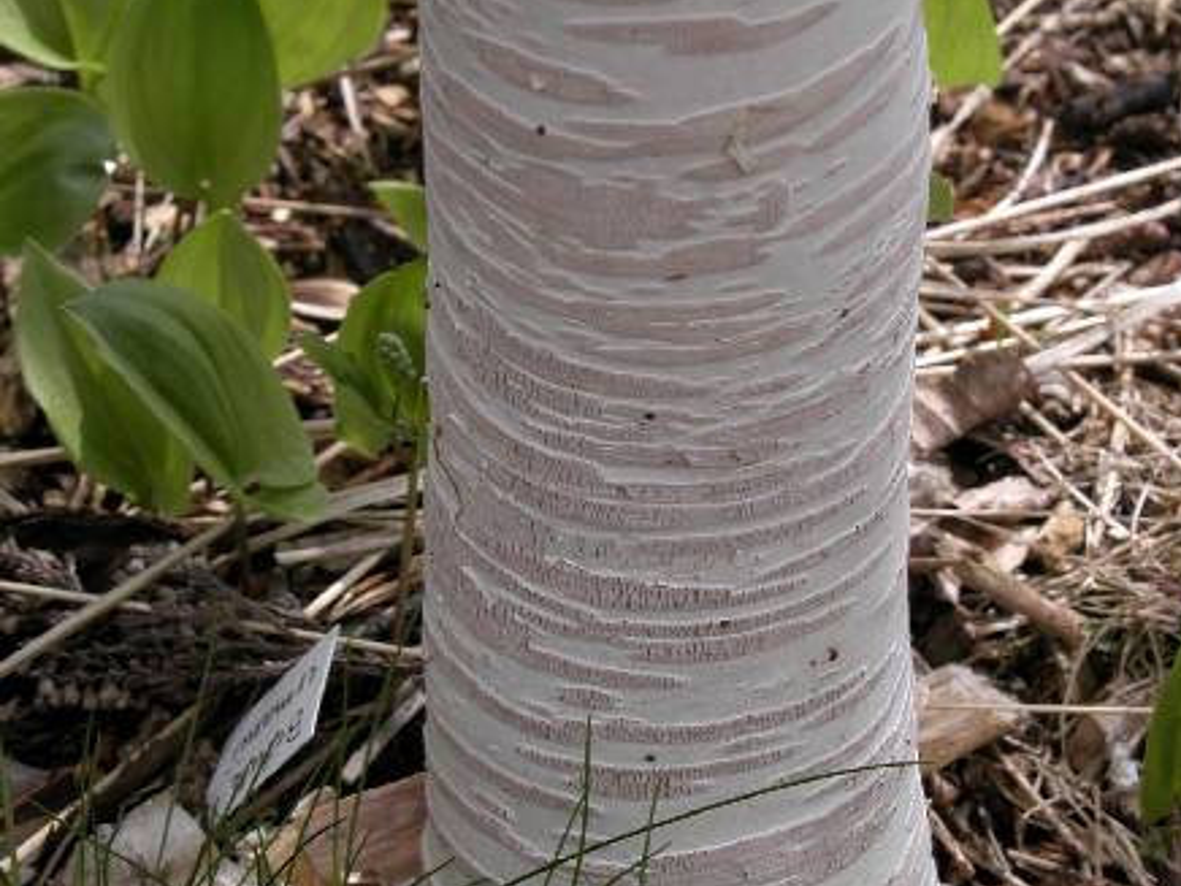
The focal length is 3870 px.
Prompt: Seen from the camera, which is farther off, the broad green leaf at 196,74 or the point at 1076,158?
Response: The point at 1076,158

Prompt: Tell which is farther away: the brown dried leaf at 968,399 or the point at 521,104.
Response: The brown dried leaf at 968,399

Prompt: Okay, the point at 1139,340 versus the point at 746,196: which one's closer to the camera?
Response: The point at 746,196

Prompt: How far off is the broad green leaf at 196,74 from the brown dried leaf at 968,399 (mm)?
Response: 204 mm

